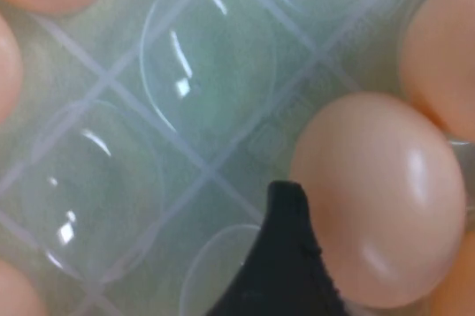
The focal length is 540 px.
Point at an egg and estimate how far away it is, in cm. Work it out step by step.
Position in the image: (383, 197)
Opposite edges: (344, 97), (424, 295)
Size in pixels = sqrt((424 - 344)**2 + (295 - 97)**2) = 214 px
Real size ~ 5.1 cm
Distance = focal length * real size / size in pixels = 540 * 5.1 / 214 = 12.9 cm
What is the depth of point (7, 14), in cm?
14.9
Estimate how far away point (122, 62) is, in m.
0.154
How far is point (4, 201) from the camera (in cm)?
15.3
